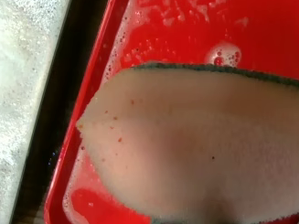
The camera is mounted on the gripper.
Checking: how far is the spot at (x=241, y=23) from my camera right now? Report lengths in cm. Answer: 23.2 cm.
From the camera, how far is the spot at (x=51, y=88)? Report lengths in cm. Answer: 24.3 cm.
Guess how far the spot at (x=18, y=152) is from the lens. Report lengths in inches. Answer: 9.9 in.
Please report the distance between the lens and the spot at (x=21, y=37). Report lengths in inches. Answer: 8.9 in.
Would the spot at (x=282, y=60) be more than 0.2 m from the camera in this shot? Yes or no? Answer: Yes.
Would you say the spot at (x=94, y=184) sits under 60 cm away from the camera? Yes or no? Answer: Yes.
